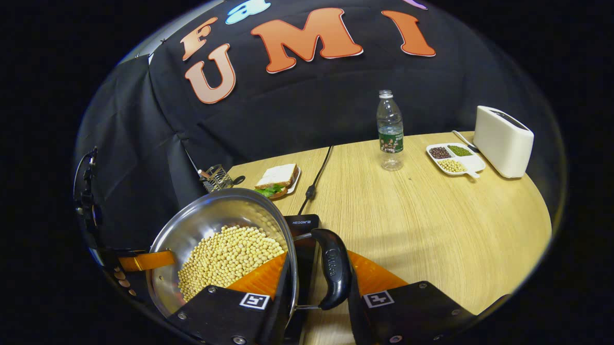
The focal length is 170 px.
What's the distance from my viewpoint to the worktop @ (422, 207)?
26.4cm
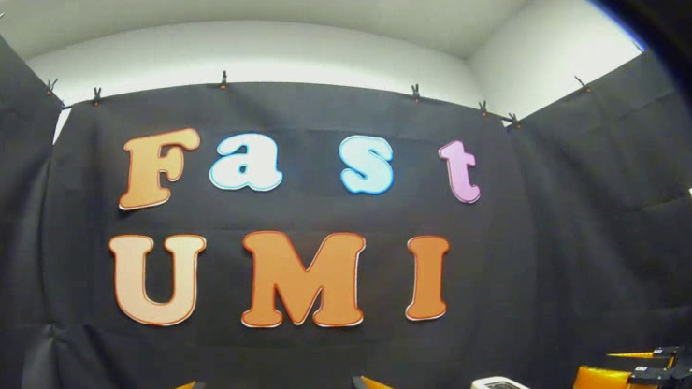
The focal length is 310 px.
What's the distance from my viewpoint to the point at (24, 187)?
55.1cm
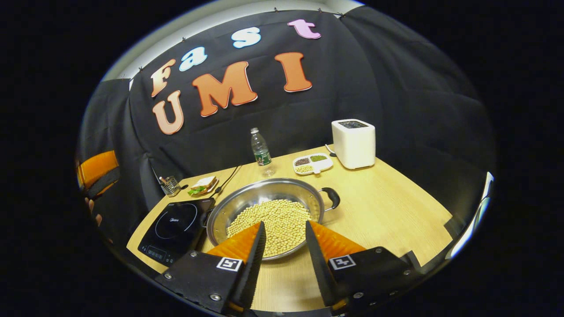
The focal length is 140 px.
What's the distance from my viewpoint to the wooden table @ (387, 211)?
24.6cm
